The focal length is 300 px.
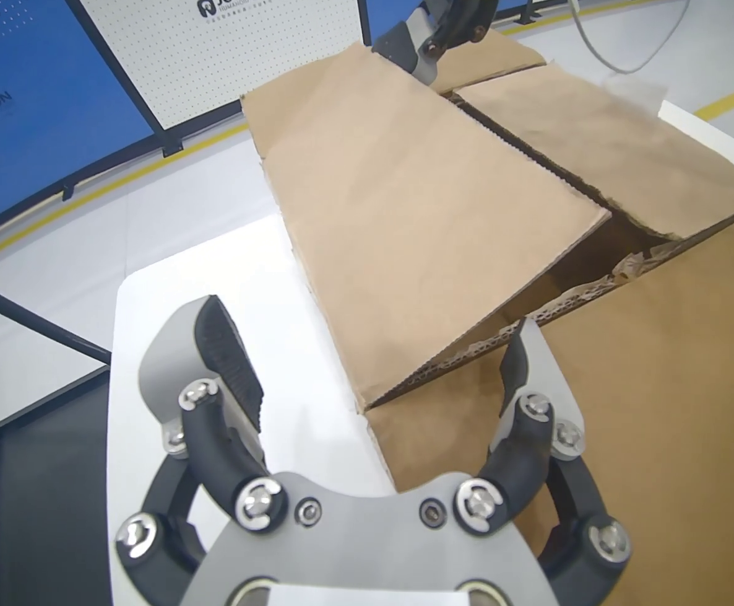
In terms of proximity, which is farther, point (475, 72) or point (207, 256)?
point (207, 256)

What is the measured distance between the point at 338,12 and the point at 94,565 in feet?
8.54

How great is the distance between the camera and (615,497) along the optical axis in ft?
0.31

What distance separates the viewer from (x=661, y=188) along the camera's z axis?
17.0 cm

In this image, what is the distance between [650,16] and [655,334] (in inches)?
168.06

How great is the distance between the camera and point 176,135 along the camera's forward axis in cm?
185.1

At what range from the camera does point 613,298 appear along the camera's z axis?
139 mm

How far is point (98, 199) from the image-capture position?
171.6cm

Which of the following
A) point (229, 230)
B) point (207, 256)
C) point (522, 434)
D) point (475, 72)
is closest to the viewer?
point (522, 434)

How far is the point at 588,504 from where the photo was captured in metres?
0.07

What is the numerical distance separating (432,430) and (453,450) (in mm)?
11

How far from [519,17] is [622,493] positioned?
136.66 inches

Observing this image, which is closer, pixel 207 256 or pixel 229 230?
pixel 207 256

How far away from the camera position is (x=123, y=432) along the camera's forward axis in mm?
315

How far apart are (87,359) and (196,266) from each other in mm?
1081

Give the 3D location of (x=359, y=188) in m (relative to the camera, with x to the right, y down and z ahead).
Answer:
(-0.005, -0.071, 0.182)

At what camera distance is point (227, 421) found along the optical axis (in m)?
0.08

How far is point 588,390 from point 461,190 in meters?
0.10

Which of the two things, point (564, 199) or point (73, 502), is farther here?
point (73, 502)

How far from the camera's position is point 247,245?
0.44 m

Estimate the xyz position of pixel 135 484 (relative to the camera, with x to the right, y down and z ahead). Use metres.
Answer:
(-0.234, 0.182, 0.284)

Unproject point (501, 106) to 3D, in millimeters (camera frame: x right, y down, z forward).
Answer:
(115, -169, 246)

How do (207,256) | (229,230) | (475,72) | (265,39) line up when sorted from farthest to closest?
1. (265,39)
2. (229,230)
3. (207,256)
4. (475,72)
